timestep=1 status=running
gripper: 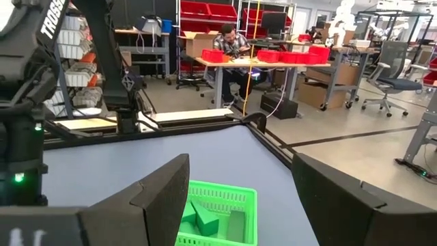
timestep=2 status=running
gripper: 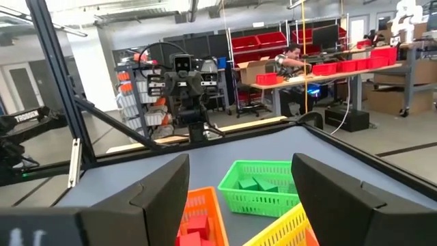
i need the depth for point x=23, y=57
347.0 cm
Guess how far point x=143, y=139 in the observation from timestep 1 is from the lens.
62.1 cm
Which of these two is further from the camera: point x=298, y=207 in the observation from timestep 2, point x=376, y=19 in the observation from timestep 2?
point x=376, y=19 in the observation from timestep 2
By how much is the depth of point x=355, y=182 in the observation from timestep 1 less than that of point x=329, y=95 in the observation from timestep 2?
356.6 cm
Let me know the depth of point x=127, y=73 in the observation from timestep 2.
260.4 cm
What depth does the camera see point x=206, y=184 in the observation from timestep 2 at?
50.5 cm
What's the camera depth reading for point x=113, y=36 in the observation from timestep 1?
47.7 cm
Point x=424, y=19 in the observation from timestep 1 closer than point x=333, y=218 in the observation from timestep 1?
no
